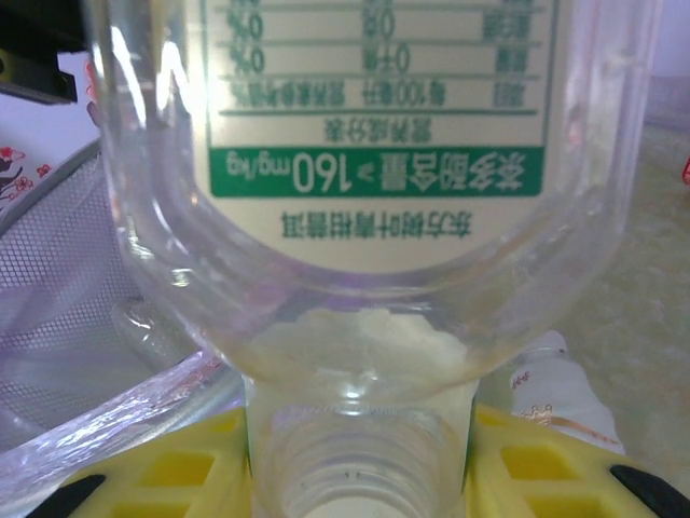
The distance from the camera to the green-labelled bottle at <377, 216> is 6.0 centimeters.
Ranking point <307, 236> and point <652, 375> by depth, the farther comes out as point <652, 375>.
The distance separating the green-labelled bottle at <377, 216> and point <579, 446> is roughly 5.3 centimeters.
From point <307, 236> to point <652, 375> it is 36.4 centimeters.
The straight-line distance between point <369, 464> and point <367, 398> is 1.2 centimeters.
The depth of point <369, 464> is 7.2 centimeters.
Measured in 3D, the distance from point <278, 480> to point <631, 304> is 38.3 centimeters.
